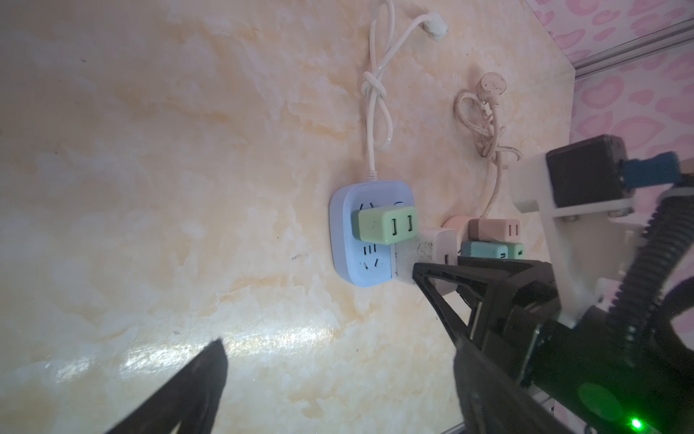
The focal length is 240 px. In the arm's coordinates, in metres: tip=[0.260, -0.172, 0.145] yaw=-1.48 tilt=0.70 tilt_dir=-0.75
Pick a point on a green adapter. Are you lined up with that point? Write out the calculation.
Green adapter: at (381, 225)
Spot straight below the gripper: (248, 277)
Error right in the image ≈ 0.090 m
Error up in the image ≈ 0.042 m
Image right, in the arm's axes = (cos(yaw), sin(yaw)) = (cos(-1.48), sin(-1.48)) = (0.091, -0.996)
Image up, in the arm's axes = (-sin(yaw), cos(yaw)) = (0.996, 0.091)
Move = error right × image right + error up × image up = 0.090 × (0.091, -0.996) + 0.042 × (0.996, 0.091) = (0.050, -0.086) m
Target = tip + move = (0.260, -0.172) + (0.050, -0.086) = (0.310, -0.258) m
Distance to move = √(0.050² + (-0.086)²) = 0.099 m
Lined up (within 0.02 m)? 0.099 ≥ 0.02, so no
